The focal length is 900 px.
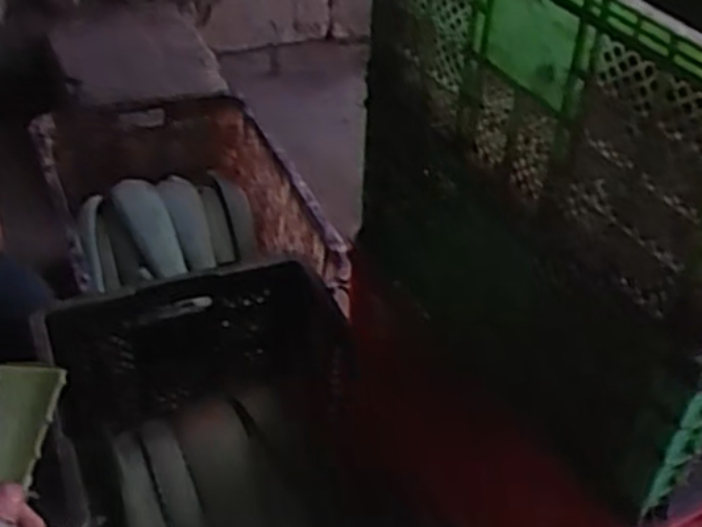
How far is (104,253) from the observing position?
203.3cm

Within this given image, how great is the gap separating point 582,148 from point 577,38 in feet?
0.353

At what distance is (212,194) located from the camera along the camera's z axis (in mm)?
2095

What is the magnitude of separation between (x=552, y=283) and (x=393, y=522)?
38.8cm

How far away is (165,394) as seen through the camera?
1378mm

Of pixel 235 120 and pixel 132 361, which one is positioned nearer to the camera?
pixel 132 361

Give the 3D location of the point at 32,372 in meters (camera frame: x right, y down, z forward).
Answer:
(-0.193, 0.066, 0.548)

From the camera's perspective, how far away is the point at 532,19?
0.917m

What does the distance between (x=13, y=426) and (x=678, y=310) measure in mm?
592

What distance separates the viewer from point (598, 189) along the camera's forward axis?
0.899 metres

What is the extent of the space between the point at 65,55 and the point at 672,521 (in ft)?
6.705

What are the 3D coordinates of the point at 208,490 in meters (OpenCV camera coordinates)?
(-0.208, 0.332, 1.319)

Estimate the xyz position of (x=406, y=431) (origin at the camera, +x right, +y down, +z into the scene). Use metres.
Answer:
(0.075, 0.228, 1.220)

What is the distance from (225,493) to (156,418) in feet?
0.548

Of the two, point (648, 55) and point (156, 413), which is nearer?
point (648, 55)

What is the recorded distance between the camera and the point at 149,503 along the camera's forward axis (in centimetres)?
126.2

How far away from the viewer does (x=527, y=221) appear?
1036mm

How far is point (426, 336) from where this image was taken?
4.050ft

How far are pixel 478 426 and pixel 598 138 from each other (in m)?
0.440

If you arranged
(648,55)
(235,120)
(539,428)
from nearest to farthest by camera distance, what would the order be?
(648,55), (539,428), (235,120)

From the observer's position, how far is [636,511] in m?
0.977

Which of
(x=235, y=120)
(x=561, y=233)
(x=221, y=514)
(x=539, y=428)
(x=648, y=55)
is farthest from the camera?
(x=235, y=120)

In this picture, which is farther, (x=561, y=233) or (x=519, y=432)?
(x=519, y=432)
